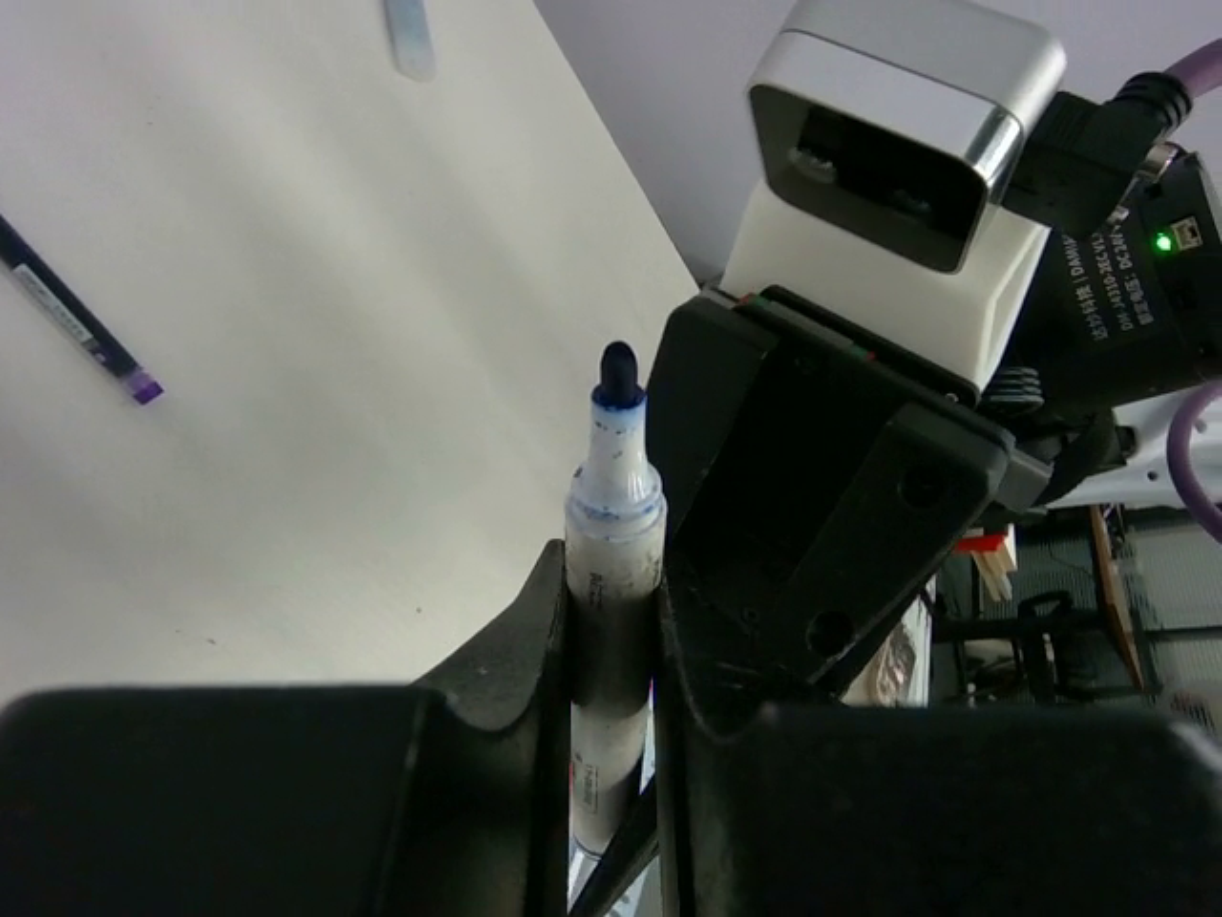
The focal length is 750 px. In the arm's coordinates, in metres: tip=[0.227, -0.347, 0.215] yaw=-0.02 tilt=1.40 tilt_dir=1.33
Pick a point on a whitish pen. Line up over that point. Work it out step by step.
Whitish pen: pixel (611, 516)
Where the gripper would land: (170, 659)
Error right in the picture: about -0.037 m (measured in the arm's xy plane; from this camera angle, the point appears right of the landing spot)
Error up in the picture: about -0.009 m (measured in the arm's xy plane; from this camera angle, the point appears above the landing spot)
Picture right, in the arm's axes = (cos(yaw), sin(yaw)) = (cos(-0.02), sin(-0.02)) = (1.000, -0.020)
Picture up, in the arm's axes = (-sin(yaw), cos(yaw)) = (0.020, 1.000)
Move = error right * picture right + error up * picture up = -0.037 * (1.000, -0.020) + (-0.009) * (0.020, 1.000) = (-0.037, -0.008) m
Goal = tip + move = (0.227, -0.347) + (-0.037, -0.008) = (0.190, -0.355) m
Length of the move = sqrt((-0.037)^2 + (-0.008)^2) = 0.038 m
Lined up already (within 0.02 m)? 0.038 >= 0.02, so no
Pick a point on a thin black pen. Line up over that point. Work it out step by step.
Thin black pen: pixel (67, 316)
Where the gripper would land: (170, 659)
Error right in the picture: about -0.063 m
Error up in the picture: about 0.108 m
Picture right, in the arm's axes = (cos(yaw), sin(yaw)) = (cos(-0.02), sin(-0.02)) = (1.000, -0.020)
Picture up, in the arm's axes = (-sin(yaw), cos(yaw)) = (0.020, 1.000)
Move = error right * picture right + error up * picture up = -0.063 * (1.000, -0.020) + 0.108 * (0.020, 1.000) = (-0.061, 0.109) m
Goal = tip + move = (0.227, -0.347) + (-0.061, 0.109) = (0.166, -0.238) m
Length of the move = sqrt((-0.061)^2 + 0.109^2) = 0.125 m
Lined up already (within 0.02 m)? 0.125 >= 0.02, so no
